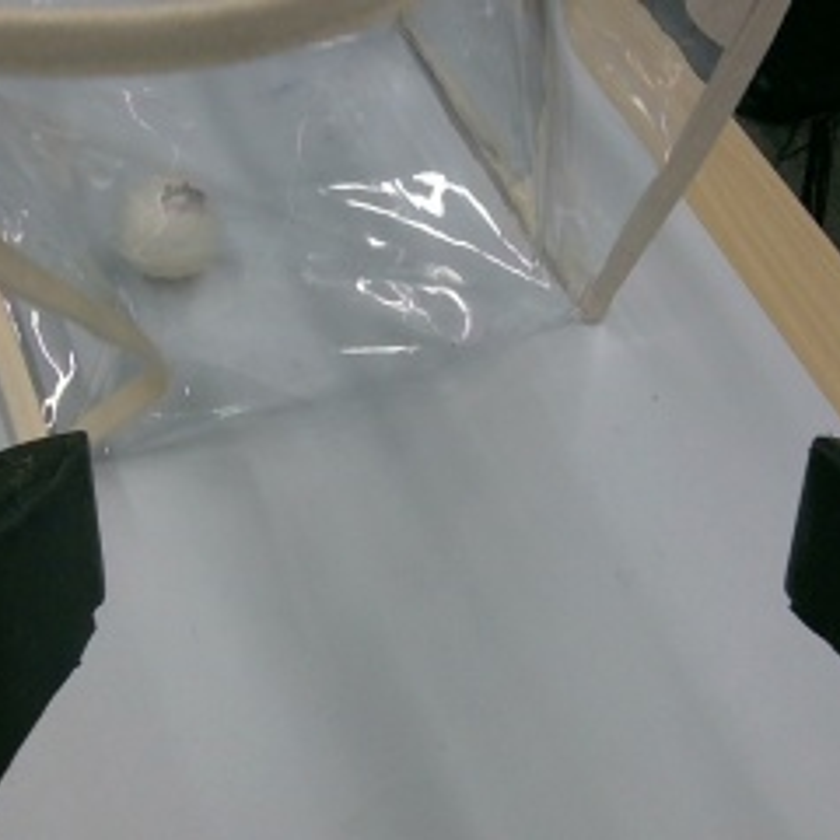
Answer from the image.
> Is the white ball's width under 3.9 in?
yep
